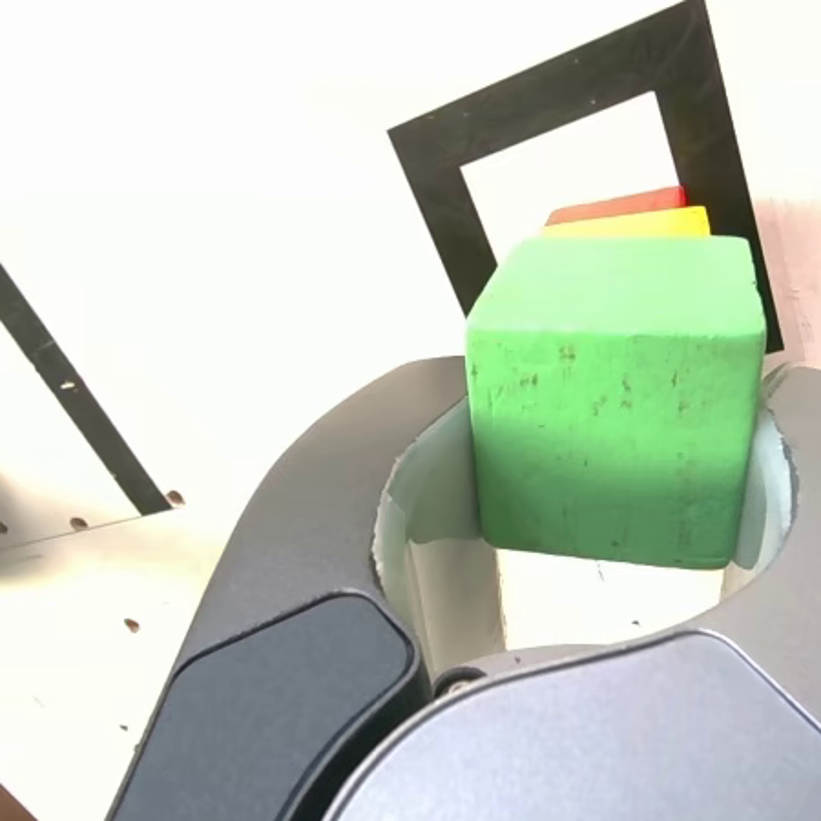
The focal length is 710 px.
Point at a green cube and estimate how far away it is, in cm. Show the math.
Position in the image: (619, 404)
Edges: (467, 377), (757, 407)
Size in pixels = √((757 - 467)² + (407 - 377)²) = 292 px
Physical size ≈ 3.8 cm
Distance = focal length · physical size / size in pixels = 710 · 3.8 / 292 = 9.2 cm
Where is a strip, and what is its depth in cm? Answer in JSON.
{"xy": [37, 349], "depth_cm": 29.7}
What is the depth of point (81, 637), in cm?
39.6
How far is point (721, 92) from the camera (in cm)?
19.7
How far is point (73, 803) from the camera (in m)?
0.502
